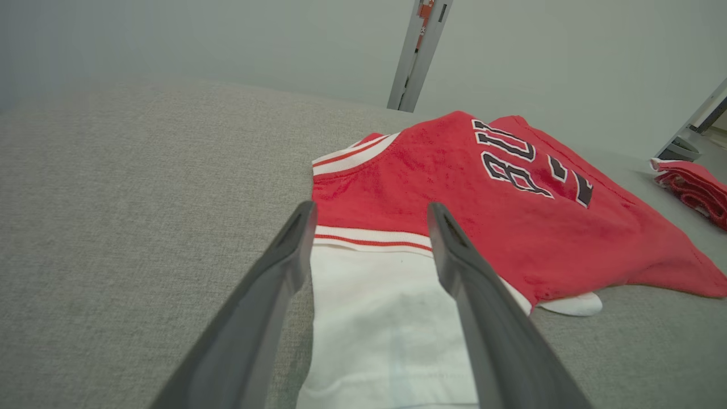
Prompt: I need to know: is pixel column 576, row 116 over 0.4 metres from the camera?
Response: Yep

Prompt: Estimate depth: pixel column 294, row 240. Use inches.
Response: 3.4 inches or so.

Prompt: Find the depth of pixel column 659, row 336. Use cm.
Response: Around 20.1 centimetres.

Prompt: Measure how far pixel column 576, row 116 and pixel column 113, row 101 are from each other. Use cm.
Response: Approximately 104.8 centimetres.

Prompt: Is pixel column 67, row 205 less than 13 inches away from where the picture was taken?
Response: Yep

